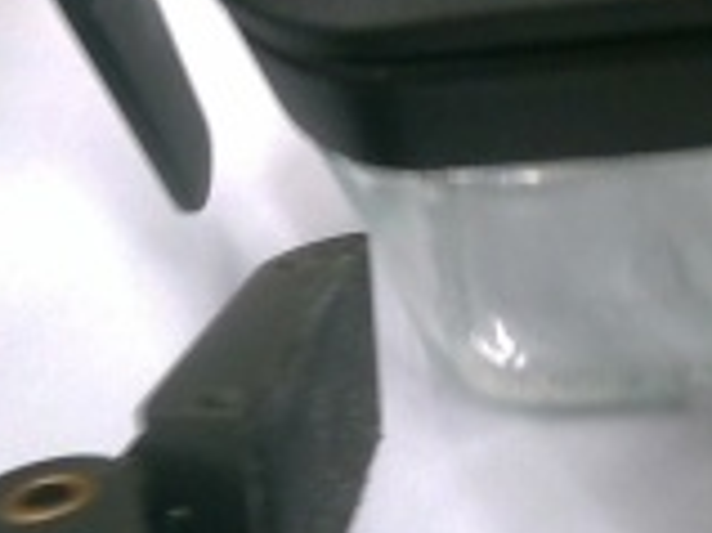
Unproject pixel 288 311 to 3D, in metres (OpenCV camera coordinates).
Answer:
(-0.005, 0.004, 0.084)

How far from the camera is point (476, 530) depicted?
0.462ft

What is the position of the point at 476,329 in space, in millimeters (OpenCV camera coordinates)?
(19, 10, 155)

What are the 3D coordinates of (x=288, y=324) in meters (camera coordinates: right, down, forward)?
(-0.005, 0.005, 0.082)

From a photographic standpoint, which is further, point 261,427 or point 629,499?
point 629,499

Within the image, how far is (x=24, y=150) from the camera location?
200 millimetres

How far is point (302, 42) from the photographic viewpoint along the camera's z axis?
8.4 centimetres

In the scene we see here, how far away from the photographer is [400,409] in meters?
0.154

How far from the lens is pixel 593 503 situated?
0.451 ft

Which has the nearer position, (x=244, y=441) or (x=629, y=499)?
(x=244, y=441)

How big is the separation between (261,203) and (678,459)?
85 mm

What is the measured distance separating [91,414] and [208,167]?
0.044m

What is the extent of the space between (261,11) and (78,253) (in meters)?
0.109

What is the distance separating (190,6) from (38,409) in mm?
86

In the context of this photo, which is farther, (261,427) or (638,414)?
(638,414)

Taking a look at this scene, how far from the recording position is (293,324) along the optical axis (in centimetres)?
8.2

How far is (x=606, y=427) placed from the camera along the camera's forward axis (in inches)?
5.61

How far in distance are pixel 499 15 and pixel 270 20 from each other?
0.020 meters

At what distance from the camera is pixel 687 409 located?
5.51 inches

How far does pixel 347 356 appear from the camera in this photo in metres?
0.088

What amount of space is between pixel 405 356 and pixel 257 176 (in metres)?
0.046
